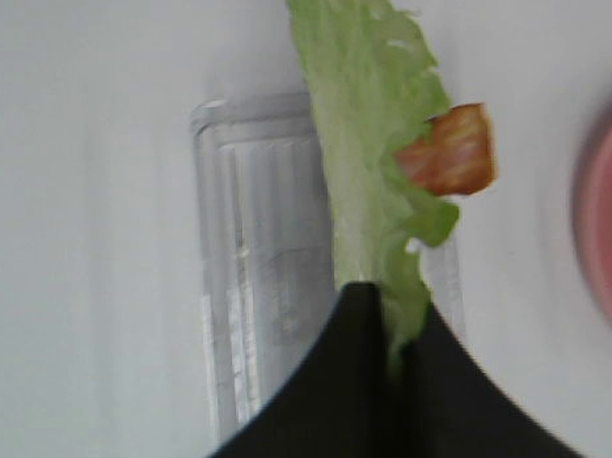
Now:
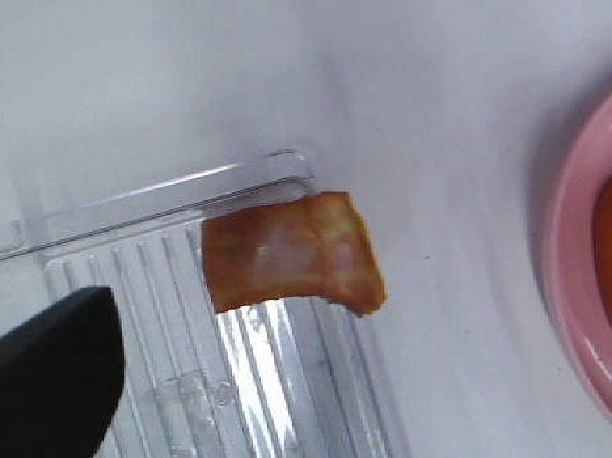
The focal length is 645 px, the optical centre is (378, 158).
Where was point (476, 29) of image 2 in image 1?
[552, 27]
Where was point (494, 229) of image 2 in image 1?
[547, 179]
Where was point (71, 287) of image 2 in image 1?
[228, 167]
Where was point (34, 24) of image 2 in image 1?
out of view
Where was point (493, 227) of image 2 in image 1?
[546, 176]
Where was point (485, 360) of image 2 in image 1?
[528, 276]
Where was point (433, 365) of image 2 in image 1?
[488, 274]
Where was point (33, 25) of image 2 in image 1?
out of view
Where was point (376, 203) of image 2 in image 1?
hidden
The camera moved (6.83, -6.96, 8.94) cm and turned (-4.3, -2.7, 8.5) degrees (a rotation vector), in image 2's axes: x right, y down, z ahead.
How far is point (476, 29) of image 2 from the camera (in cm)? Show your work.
Match in image 1: (552, 27)
Lens distortion: small
Corrected for the turn = (552, 27) rotated by (4.3, 2.7, -8.5) degrees = (563, -54)
Parallax in x = 563 − 476 = 87 px
Pixels from centre = 563 − 378 = 185 px
Depth = (focal length × move right − pixels from centre × move ahead) / parallax = (645 × 6.83 − 185 × 8.94) / 87 = (4405.35 − 1653.9) / 87 = 2751.45 / 87 = 31.6 cm
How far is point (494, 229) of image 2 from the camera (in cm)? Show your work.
Match in image 1: (547, 179)
Lens distortion: small
Corrected for the turn = (547, 179) rotated by (4.3, 2.7, -8.5) degrees = (578, 103)
Parallax in y = 103 − 229 = -126 px
Pixels from centre = 103 − 158 = -55 px
Depth = (focal length × move down − pixels from centre × move ahead) / parallax = (645 × (-6.96) − (-55) × 8.94) / (-126) = (-4489.2 − (-491.7)) / (-126) = -3997.5 / (-126) = 31.7 cm
